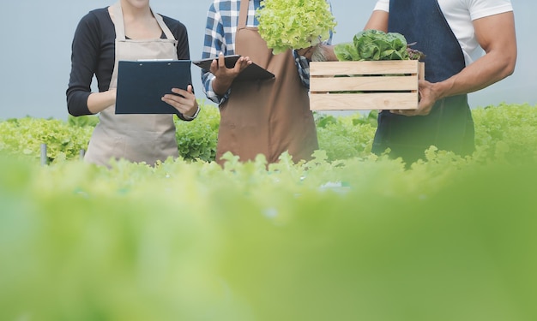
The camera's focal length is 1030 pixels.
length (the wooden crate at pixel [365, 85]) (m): 0.43
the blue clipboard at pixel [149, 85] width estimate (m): 0.34
